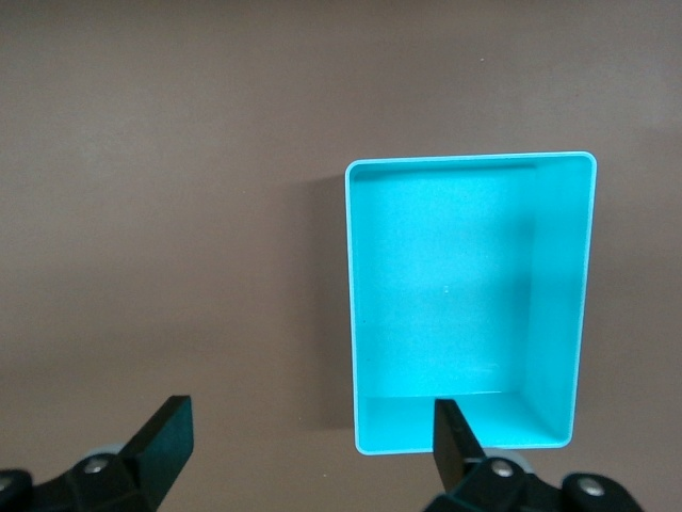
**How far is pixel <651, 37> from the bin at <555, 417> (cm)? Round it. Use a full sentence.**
A string stretched from pixel <651, 37> to the bin at <555, 417> would measure 44cm.

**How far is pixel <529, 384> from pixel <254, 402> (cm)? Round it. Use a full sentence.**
A string stretched from pixel <529, 384> to pixel <254, 402> would measure 36cm.

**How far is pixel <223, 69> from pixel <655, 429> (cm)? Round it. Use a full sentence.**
A string stretched from pixel <223, 69> to pixel <655, 429> would measure 72cm.

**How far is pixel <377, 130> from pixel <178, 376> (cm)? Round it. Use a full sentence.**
A string stretched from pixel <377, 130> to pixel <178, 376> would measure 40cm.

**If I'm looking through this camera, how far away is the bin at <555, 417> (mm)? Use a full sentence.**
From the lens, the bin at <555, 417> is about 455mm away.

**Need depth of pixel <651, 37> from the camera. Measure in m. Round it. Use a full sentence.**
From the lens, pixel <651, 37> is about 0.46m away.

